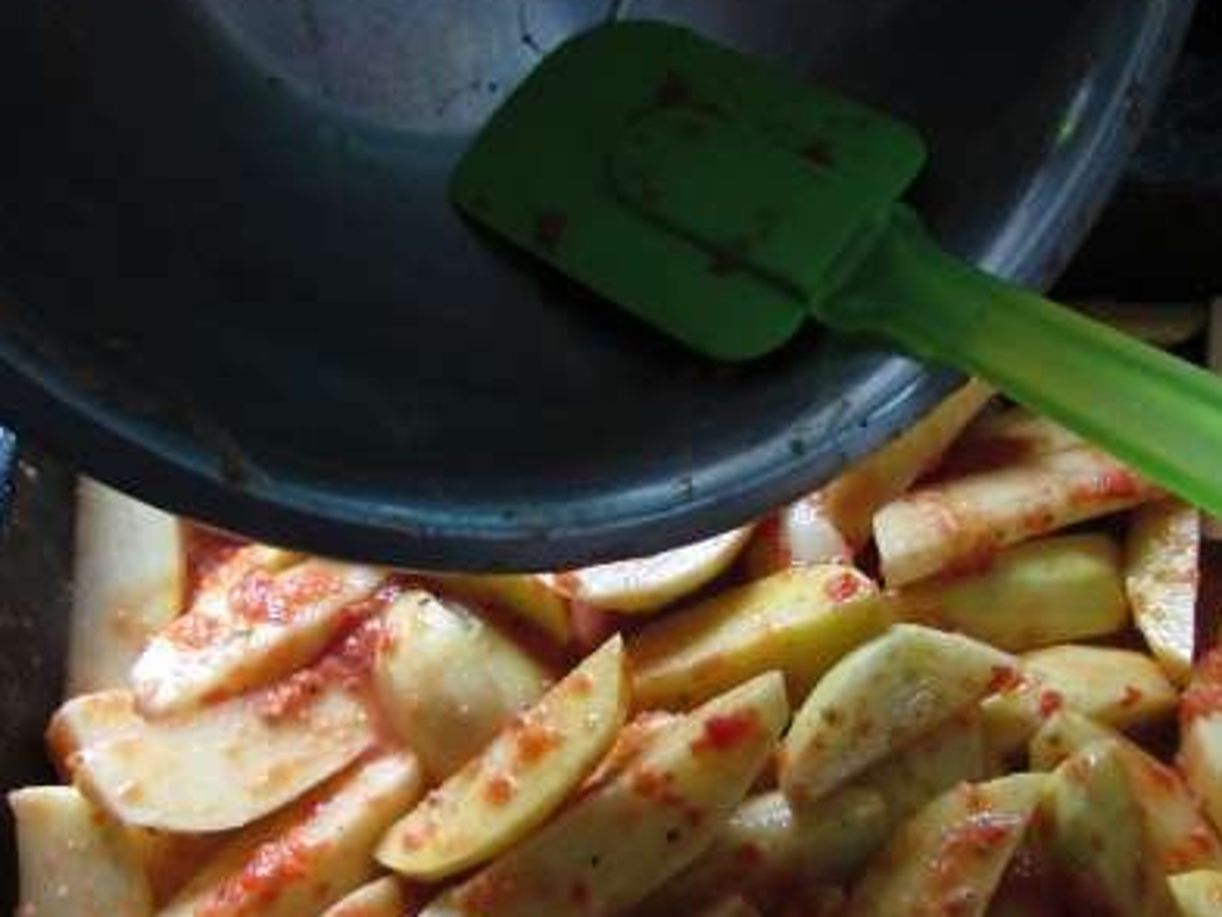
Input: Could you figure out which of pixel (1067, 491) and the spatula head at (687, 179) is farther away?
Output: Pixel (1067, 491)
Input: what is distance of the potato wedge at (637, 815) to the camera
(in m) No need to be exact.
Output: About 0.50 m
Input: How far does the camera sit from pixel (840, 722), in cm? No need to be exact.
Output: About 51 cm
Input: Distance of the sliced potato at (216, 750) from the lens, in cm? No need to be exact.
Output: About 53 cm
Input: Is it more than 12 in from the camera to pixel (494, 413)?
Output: Yes
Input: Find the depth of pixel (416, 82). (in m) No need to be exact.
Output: About 0.47 m
